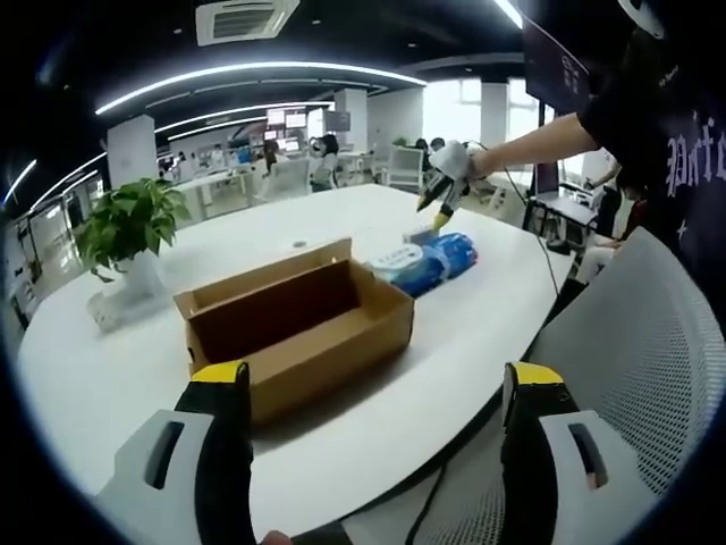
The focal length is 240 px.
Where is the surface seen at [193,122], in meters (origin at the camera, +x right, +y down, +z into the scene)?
(-4.611, -3.619, 4.032)

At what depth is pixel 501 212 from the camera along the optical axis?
2.69m

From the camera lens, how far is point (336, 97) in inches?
216.90

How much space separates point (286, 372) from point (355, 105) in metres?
6.99

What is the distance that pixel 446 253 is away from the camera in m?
0.50

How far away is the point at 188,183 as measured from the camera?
98.10 inches

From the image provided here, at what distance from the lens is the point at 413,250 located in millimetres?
473

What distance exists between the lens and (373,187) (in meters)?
1.31

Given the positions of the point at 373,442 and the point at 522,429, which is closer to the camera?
the point at 522,429

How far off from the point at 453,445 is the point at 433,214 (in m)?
0.81

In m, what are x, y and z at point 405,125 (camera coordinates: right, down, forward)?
(0.843, -3.597, 5.506)

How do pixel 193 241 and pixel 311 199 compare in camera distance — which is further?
pixel 311 199

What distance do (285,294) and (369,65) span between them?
18.174ft

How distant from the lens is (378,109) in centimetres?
588.5

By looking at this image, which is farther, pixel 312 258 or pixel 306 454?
pixel 312 258

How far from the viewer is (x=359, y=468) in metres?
0.19

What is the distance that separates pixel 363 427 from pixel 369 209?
0.82 m
